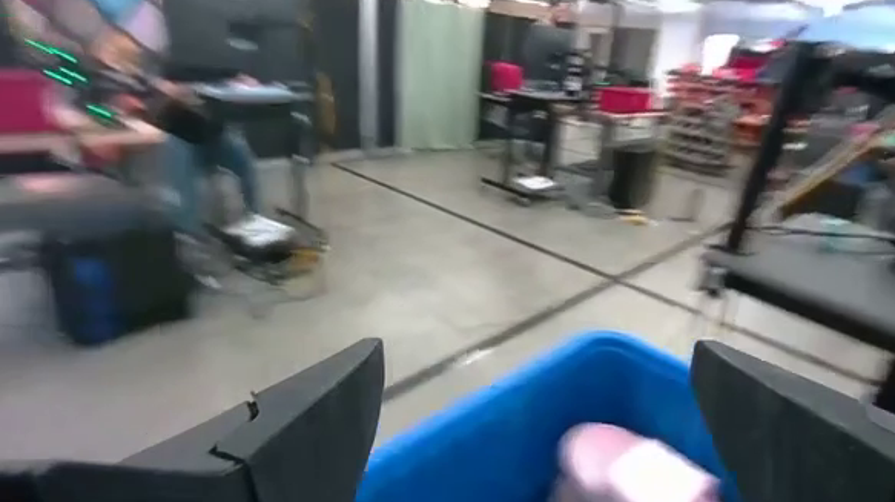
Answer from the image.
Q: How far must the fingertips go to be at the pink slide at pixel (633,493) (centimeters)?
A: 41.2 cm
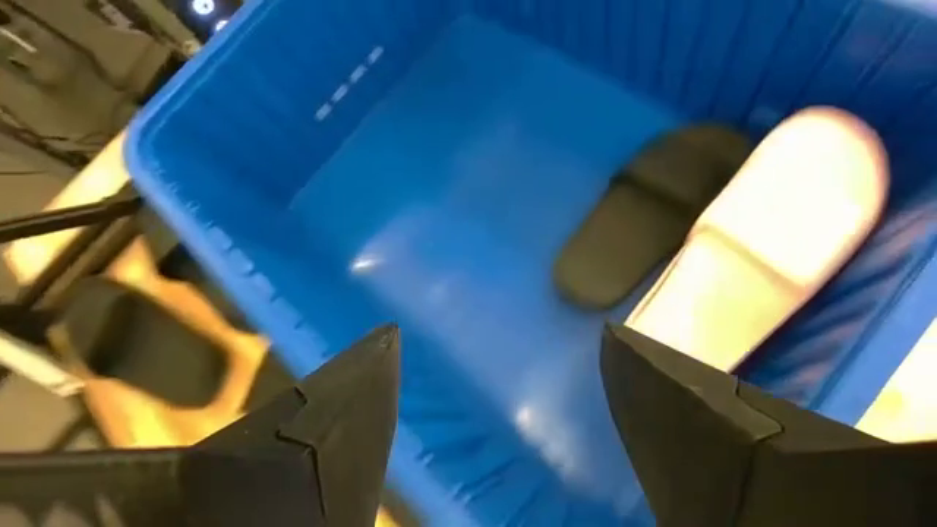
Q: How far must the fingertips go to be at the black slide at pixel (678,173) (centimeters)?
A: 41.7 cm
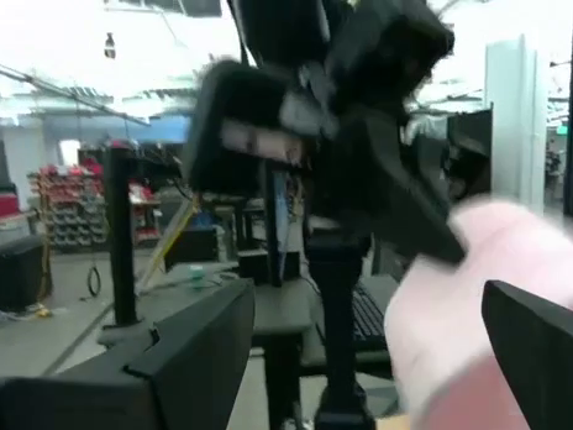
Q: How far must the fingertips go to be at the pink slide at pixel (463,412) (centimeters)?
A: 7.1 cm
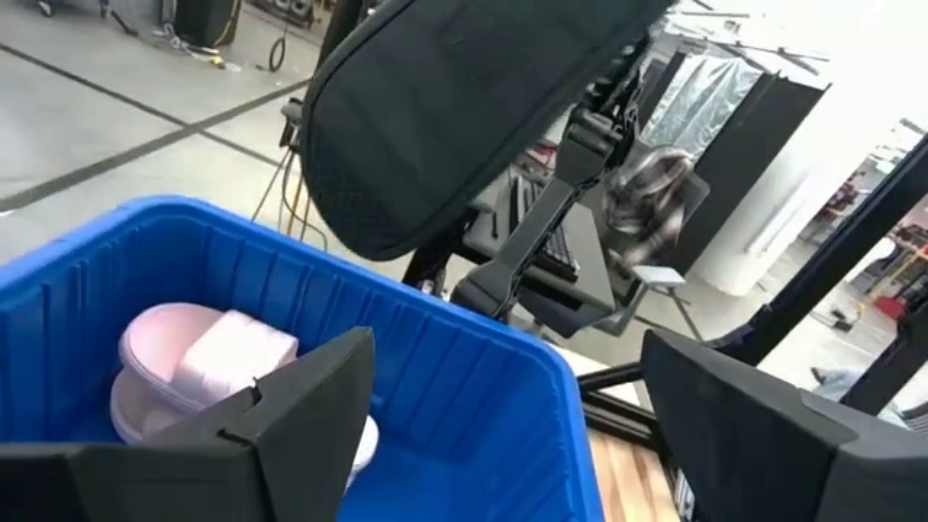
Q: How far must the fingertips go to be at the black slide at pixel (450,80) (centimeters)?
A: 14.7 cm
